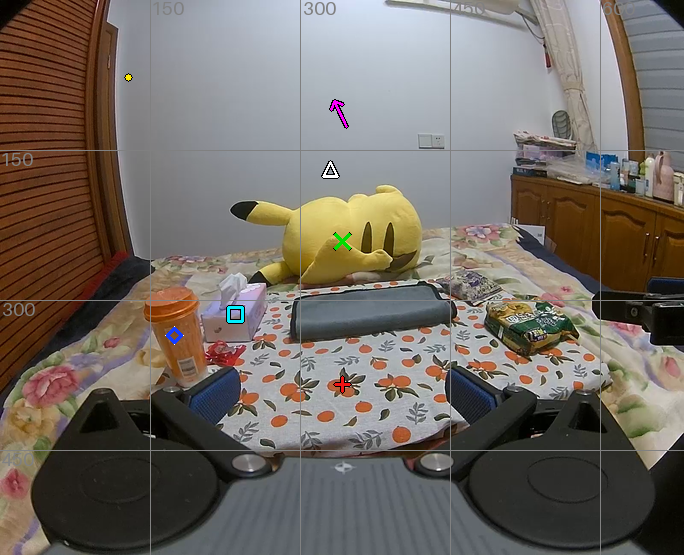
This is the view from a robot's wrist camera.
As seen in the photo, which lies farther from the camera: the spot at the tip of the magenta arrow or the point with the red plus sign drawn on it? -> spot at the tip of the magenta arrow
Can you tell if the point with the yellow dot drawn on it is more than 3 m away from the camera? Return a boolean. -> false
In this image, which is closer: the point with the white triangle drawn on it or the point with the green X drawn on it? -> point with the green X drawn on it
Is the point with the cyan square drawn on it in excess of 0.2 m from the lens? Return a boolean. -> true
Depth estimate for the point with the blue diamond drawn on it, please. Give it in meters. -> 0.39
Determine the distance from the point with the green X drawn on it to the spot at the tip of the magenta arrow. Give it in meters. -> 1.34
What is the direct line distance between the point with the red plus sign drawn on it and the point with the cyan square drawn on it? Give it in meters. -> 0.23
